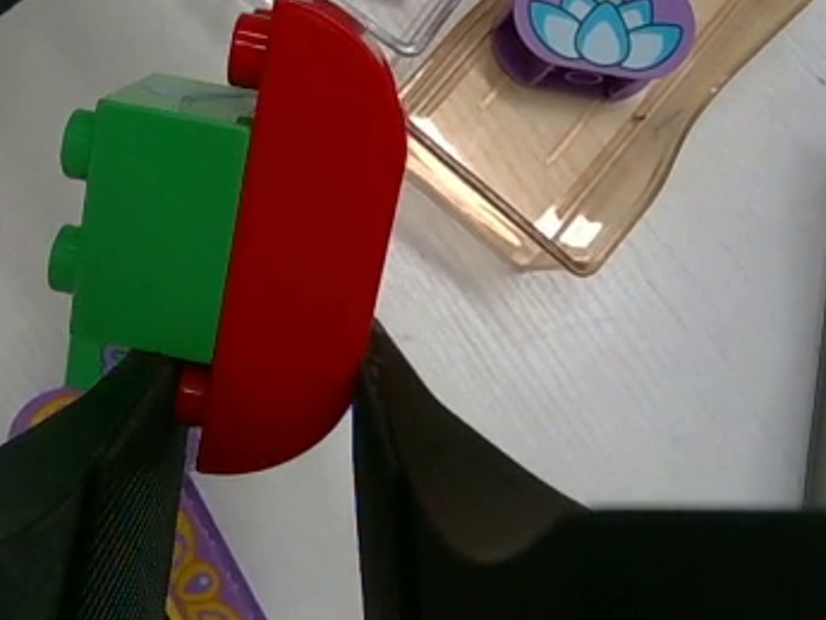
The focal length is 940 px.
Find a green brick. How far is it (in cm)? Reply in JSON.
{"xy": [161, 144], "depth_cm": 11.3}
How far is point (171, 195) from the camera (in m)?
0.11
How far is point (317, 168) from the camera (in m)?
0.11
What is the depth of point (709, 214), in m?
0.35
